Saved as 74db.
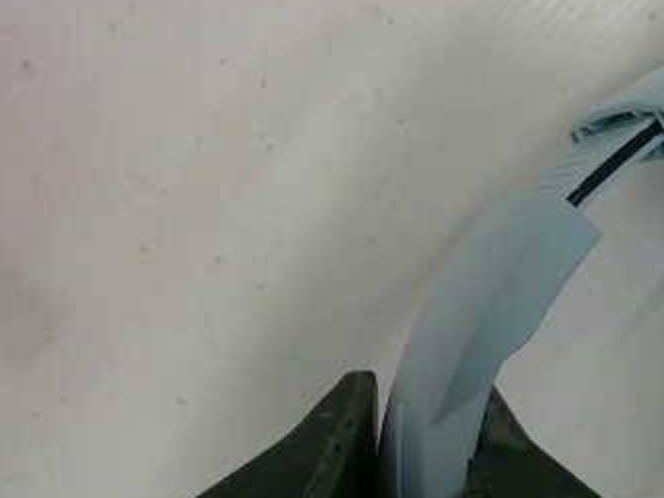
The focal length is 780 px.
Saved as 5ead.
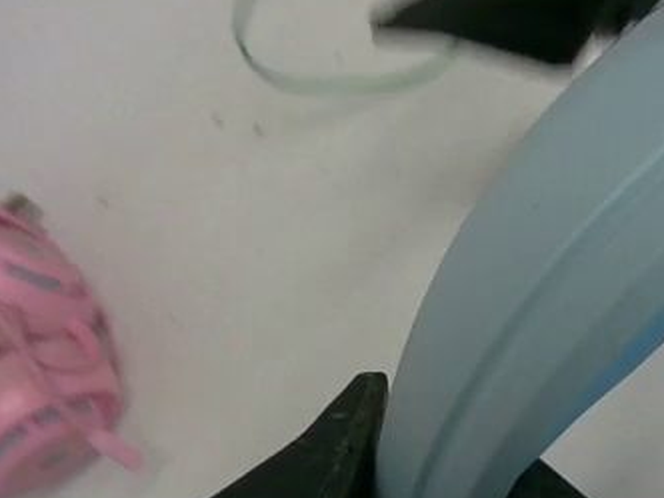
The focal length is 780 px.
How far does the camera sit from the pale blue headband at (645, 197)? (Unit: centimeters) 7.1 cm.
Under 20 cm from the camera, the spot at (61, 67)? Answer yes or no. No.
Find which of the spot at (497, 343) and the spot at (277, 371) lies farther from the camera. The spot at (277, 371).
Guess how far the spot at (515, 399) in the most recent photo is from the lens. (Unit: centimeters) 7.7 cm.
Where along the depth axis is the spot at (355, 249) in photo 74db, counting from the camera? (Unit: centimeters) 27.6 cm.
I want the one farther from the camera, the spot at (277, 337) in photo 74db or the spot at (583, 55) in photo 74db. The spot at (277, 337) in photo 74db.
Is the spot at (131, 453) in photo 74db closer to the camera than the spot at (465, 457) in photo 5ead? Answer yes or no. No.
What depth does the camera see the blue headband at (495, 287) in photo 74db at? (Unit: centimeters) 10.5 cm.
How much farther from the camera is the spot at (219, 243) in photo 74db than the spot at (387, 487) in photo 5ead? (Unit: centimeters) 19.3 cm.
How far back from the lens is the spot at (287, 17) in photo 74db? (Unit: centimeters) 26.2 cm.
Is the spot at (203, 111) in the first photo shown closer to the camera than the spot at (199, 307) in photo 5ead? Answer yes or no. Yes.
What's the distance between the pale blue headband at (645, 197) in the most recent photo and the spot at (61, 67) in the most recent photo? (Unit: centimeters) 52.0 cm.
